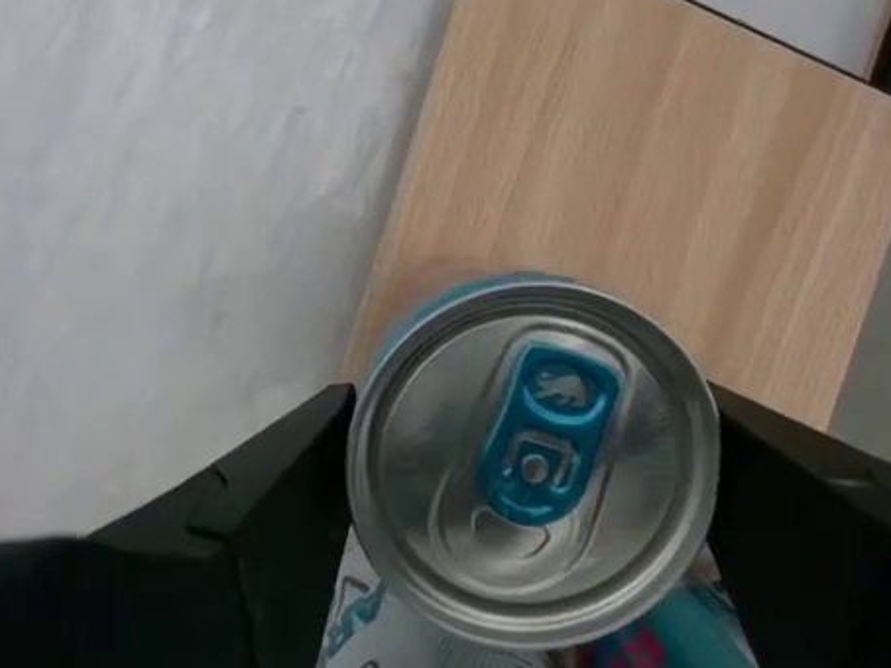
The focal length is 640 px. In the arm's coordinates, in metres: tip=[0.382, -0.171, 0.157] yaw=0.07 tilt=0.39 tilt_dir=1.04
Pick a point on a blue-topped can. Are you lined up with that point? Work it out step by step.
Blue-topped can: pixel (535, 460)
Going straight down, the gripper lands at: (514, 422)
Offset right in the image ≈ -0.004 m
Offset up in the image ≈ -0.001 m
Image right, in the arm's axes = (cos(yaw), sin(yaw)) = (cos(0.07), sin(0.07)) = (0.998, 0.070)
Image up, in the arm's axes = (-sin(yaw), cos(yaw)) = (-0.070, 0.998)
Move = offset right * image right + offset up * image up = -0.004 * (0.998, 0.070) + (-0.001) * (-0.070, 0.998) = (-0.004, -0.001) m
Goal = tip + move = (0.382, -0.171) + (-0.004, -0.001) = (0.378, -0.172) m
Distance to move = sqrt((-0.004)^2 + (-0.001)^2) = 0.004 m
Lined up (within 0.02 m)? 0.004 < 0.02, so yes
